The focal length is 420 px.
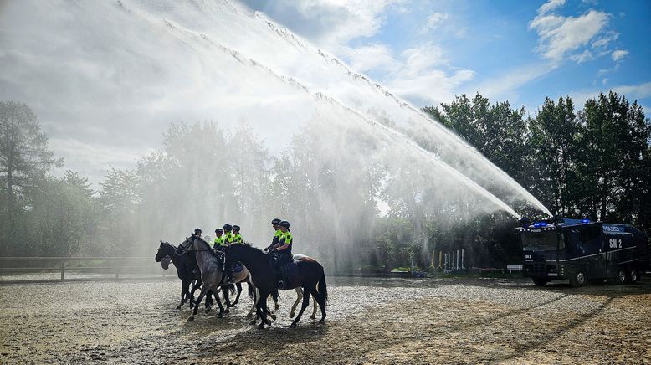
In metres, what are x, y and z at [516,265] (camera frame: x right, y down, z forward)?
(17.24, 7.51, 37.47)

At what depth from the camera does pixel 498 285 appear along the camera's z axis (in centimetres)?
2689

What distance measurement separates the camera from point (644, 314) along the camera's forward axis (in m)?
14.2

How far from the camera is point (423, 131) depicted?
38375 millimetres

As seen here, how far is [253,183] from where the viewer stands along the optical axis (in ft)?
178

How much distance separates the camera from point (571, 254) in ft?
79.5

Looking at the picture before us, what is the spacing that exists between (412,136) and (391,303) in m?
23.0

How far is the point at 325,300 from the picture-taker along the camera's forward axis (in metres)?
13.1

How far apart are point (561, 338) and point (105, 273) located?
36341 mm

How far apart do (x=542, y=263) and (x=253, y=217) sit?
36.5 meters

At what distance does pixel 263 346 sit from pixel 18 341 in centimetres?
594

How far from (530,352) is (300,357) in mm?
4881

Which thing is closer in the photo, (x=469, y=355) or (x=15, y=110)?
(x=469, y=355)

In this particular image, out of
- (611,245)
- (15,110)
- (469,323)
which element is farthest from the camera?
(15,110)

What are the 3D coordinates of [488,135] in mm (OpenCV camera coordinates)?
(17303, -5026, 44188)

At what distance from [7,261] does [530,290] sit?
4128cm

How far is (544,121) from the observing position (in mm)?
47125

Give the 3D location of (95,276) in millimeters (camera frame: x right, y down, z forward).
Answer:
(-17529, 7184, 31719)

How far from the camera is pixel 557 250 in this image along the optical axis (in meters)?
24.1

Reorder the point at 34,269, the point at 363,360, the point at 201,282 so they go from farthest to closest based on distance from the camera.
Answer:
the point at 34,269, the point at 201,282, the point at 363,360

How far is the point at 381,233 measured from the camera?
143 feet

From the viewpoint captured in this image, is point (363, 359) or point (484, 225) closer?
point (363, 359)

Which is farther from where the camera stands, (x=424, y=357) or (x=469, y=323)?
(x=469, y=323)
